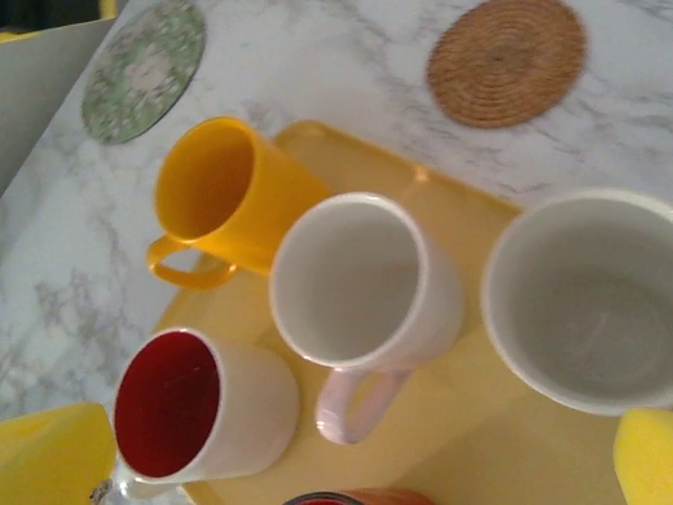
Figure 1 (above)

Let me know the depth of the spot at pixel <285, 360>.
About 0.354 m
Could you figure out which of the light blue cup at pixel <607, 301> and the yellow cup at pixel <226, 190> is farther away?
The yellow cup
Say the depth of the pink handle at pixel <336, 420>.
About 0.230 m
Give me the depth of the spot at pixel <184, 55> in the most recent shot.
About 0.527 m
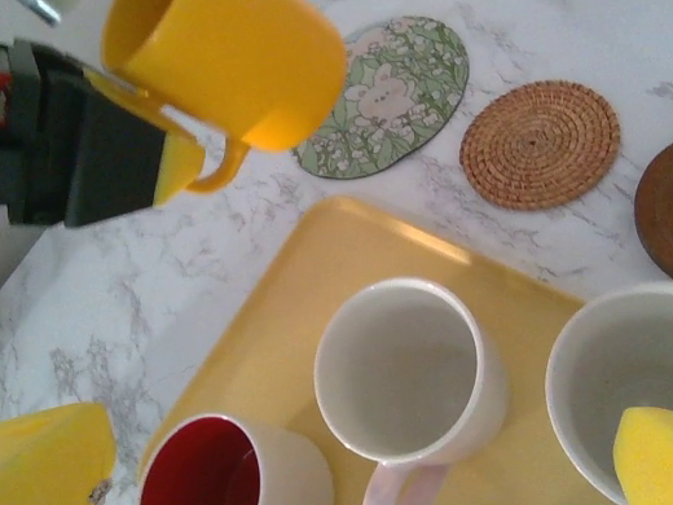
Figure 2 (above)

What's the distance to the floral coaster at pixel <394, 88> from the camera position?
About 0.441 m
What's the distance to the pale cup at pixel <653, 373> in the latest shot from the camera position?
About 0.249 m
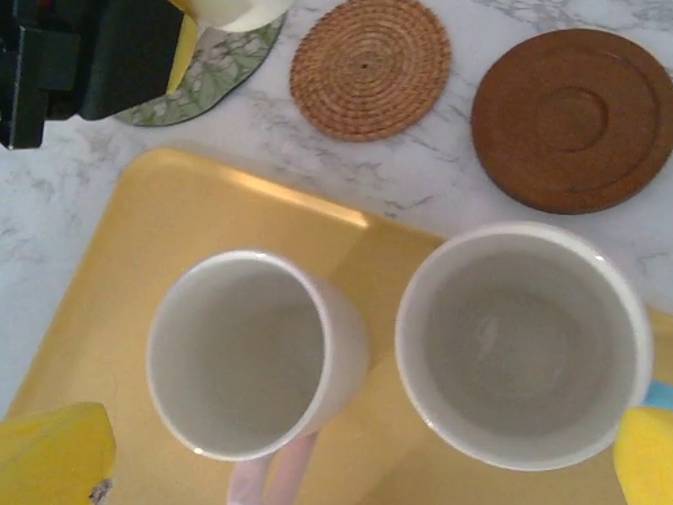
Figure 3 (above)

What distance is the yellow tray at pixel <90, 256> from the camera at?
About 0.354 m
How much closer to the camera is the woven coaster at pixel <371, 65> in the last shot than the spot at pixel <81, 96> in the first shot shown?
0.278 m
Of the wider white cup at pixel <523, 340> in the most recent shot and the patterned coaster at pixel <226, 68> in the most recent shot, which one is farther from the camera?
The patterned coaster
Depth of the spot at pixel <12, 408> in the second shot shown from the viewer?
About 0.510 m
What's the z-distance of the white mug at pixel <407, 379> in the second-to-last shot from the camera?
About 0.301 m
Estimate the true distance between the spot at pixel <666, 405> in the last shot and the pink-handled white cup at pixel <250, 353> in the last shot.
About 0.187 m
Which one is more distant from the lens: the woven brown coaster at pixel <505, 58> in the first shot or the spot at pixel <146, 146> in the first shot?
The spot at pixel <146, 146> in the first shot
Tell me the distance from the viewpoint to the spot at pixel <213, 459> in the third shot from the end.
About 0.274 m
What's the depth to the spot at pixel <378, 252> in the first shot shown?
About 0.287 m
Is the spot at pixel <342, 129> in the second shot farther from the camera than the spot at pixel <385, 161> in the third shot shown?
Yes
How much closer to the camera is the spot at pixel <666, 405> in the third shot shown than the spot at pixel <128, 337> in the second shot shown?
0.314 m
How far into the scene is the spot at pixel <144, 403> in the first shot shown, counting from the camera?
About 0.318 m
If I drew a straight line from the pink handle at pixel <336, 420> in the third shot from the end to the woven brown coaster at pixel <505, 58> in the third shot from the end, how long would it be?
About 0.261 m
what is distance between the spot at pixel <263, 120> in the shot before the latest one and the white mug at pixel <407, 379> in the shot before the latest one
About 0.168 m
